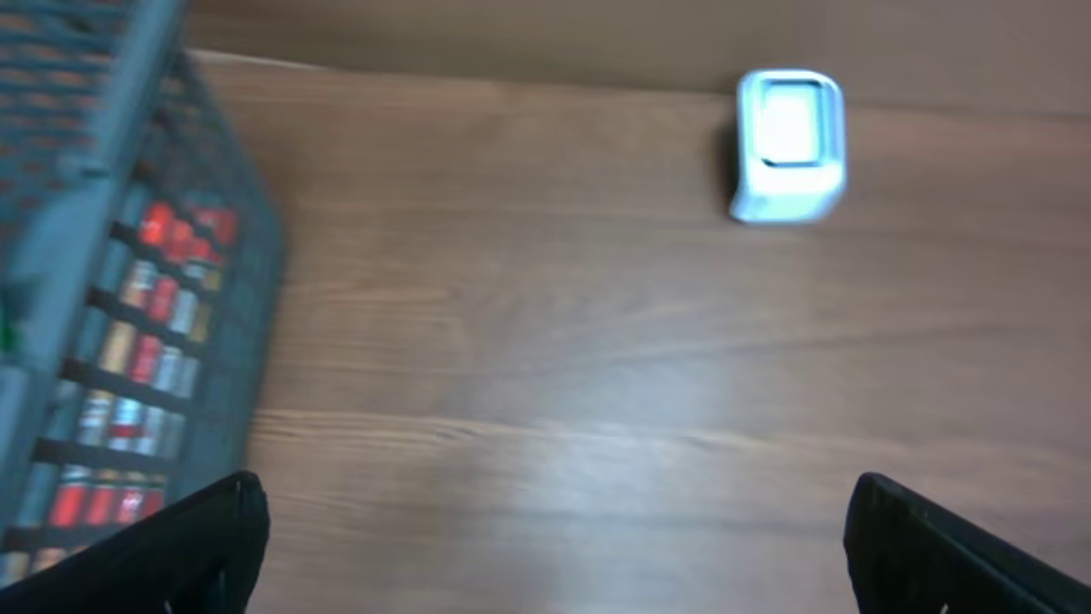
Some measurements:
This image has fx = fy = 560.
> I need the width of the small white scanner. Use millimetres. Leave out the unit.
100
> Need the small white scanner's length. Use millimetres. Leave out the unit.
142
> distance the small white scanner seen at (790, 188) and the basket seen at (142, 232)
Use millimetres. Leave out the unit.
499
